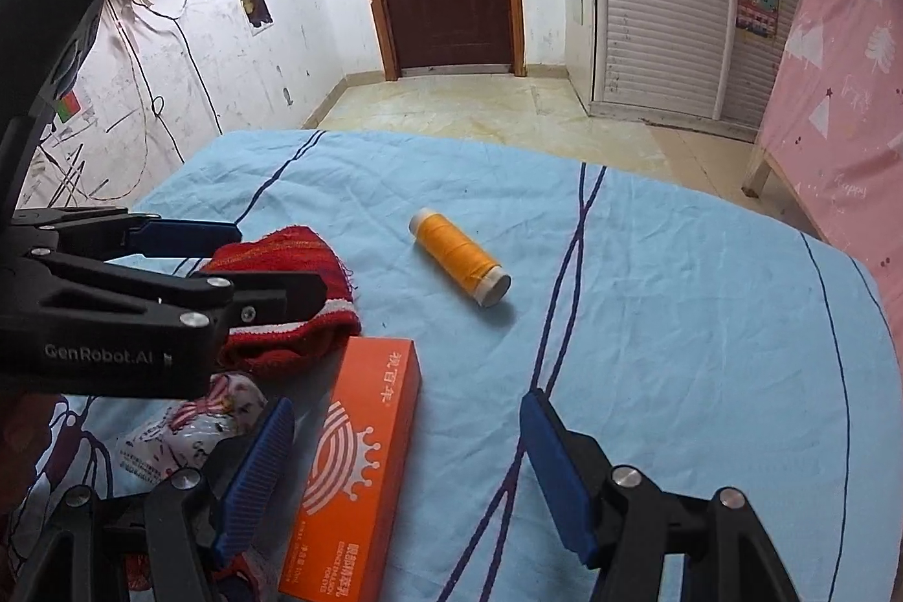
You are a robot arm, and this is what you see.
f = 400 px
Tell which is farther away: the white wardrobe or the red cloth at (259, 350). white wardrobe
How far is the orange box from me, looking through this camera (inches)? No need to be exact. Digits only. 4
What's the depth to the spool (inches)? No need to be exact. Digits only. 6
